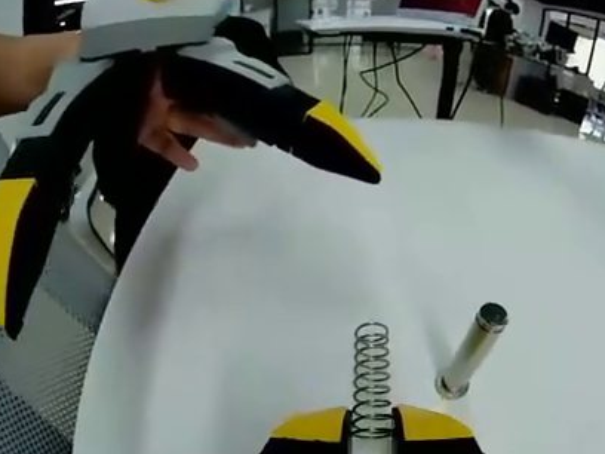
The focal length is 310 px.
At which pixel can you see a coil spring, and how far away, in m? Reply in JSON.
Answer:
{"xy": [374, 355], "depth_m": 0.143}

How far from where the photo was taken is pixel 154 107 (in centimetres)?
17.4

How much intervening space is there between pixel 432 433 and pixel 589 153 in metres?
0.583

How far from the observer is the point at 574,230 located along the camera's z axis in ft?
0.680

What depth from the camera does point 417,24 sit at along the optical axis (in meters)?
0.382

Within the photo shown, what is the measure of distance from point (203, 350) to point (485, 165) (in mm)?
329

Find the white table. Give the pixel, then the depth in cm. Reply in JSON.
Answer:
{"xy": [586, 218], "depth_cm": 22.1}

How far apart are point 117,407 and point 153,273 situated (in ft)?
0.331

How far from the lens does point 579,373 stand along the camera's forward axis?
0.108 meters

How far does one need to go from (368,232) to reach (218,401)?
151 millimetres

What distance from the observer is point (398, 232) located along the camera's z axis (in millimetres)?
220

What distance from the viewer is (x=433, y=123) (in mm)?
414

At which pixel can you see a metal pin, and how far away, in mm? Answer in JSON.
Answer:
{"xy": [470, 349], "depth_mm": 97}

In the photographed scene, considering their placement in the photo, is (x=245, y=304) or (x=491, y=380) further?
(x=245, y=304)

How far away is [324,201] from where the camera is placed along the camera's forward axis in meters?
0.260

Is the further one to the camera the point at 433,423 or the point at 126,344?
the point at 126,344

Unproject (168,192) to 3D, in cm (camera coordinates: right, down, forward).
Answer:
(-14.1, -4.0, 30.7)

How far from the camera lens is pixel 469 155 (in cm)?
32.9

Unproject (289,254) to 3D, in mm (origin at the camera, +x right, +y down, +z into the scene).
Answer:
(-8, 18, 211)

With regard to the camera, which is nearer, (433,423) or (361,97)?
(433,423)
